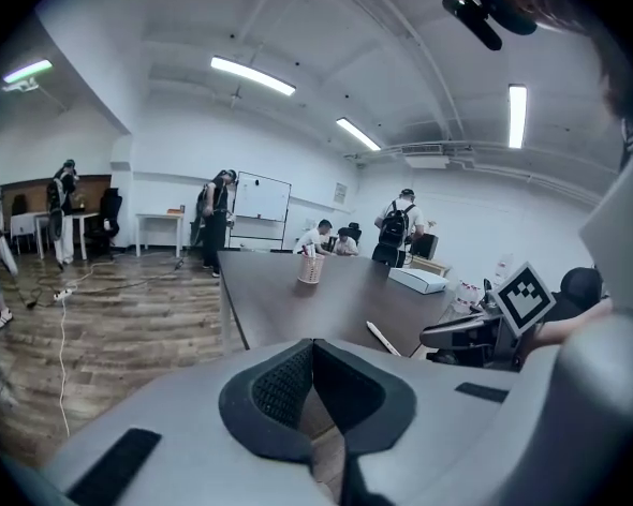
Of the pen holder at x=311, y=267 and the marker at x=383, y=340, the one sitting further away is the pen holder.
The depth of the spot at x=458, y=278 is 2.81 metres.
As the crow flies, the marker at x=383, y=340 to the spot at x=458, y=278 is 3.82 metres.
